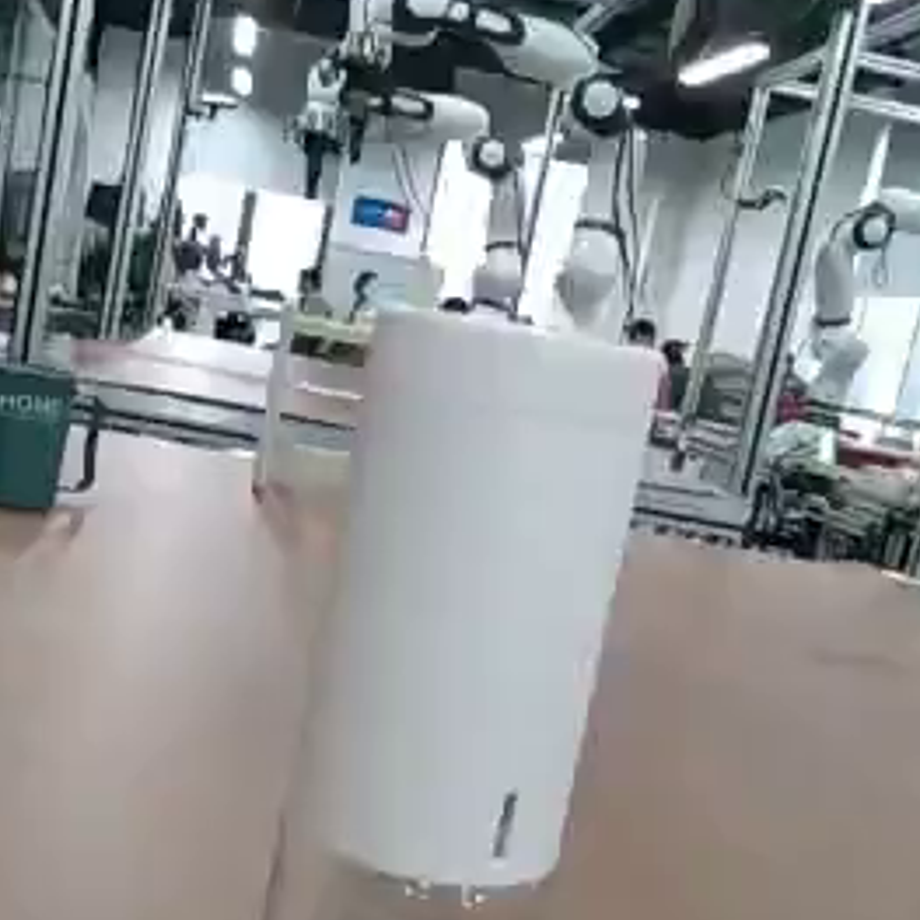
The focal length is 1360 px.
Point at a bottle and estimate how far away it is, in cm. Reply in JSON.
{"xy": [501, 432], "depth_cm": 25.1}
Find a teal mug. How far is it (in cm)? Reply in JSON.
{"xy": [19, 407], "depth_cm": 93.4}
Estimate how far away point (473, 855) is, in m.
0.27
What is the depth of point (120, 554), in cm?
86.4
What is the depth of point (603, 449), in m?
0.26
